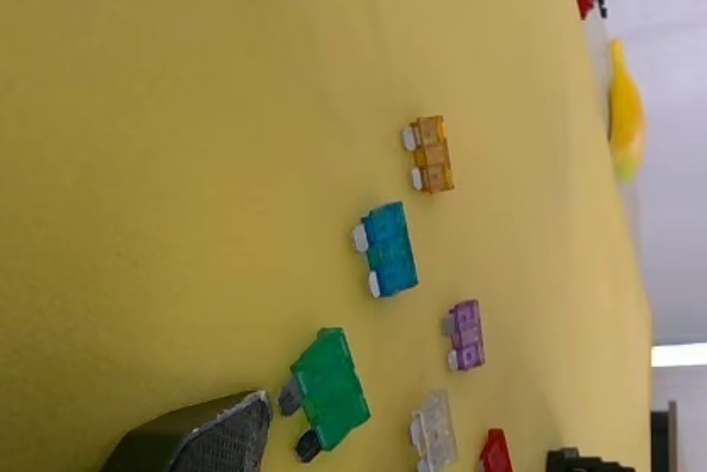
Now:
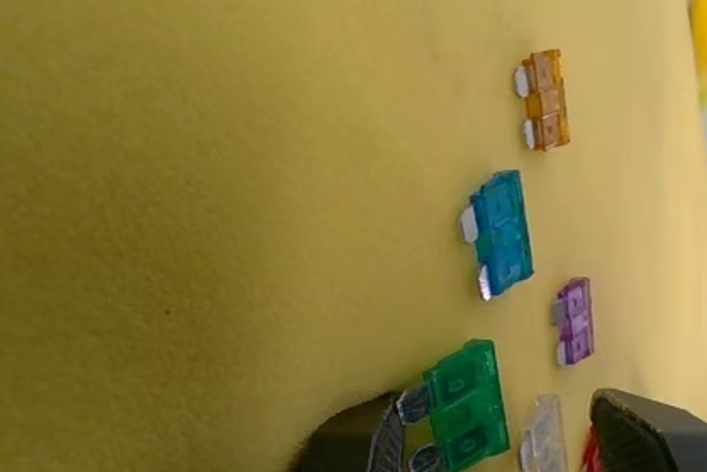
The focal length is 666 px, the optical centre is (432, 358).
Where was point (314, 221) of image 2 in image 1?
[228, 218]
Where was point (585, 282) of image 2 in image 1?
[474, 303]
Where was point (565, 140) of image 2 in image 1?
[450, 185]
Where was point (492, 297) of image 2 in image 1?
[381, 297]
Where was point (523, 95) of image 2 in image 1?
[410, 149]
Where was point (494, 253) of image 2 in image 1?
[382, 263]
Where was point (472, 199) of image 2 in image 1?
[362, 220]
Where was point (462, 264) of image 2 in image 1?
[355, 268]
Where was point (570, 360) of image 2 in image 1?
[461, 366]
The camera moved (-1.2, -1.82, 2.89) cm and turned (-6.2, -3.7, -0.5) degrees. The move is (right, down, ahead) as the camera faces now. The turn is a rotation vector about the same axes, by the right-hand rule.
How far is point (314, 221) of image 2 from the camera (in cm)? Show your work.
Match in image 1: (228, 218)
Lens distortion: small
Corrected for the turn = (228, 218) rotated by (6.2, 3.7, 0.5) degrees = (271, 142)
Disparity in y = 142 − 221 = -79 px
Pixels from centre = 142 − 358 = -216 px
Depth = (focal length × move down − pixels from centre × move ahead) ÷ disparity = (666 × (-1.82) − (-216) × 2.89) ÷ (-79) = (-1212.12 − (-624.24)) ÷ (-79) = -587.88 ÷ (-79) = 7.4 cm
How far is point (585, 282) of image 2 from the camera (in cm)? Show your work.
Match in image 1: (474, 303)
Lens distortion: small
Corrected for the turn = (474, 303) rotated by (6.2, 3.7, 0.5) degrees = (519, 229)
Disparity in x = 519 − 585 = -66 px
Pixels from centre = 519 − 432 = 87 px
Depth = (focal length × move right − pixels from centre × move ahead) ÷ disparity = (666 × (-1.2) − 87 × 2.89) ÷ (-66) = (-799.2 − 251.43) ÷ (-66) = -1050.63 ÷ (-66) = 15.9 cm
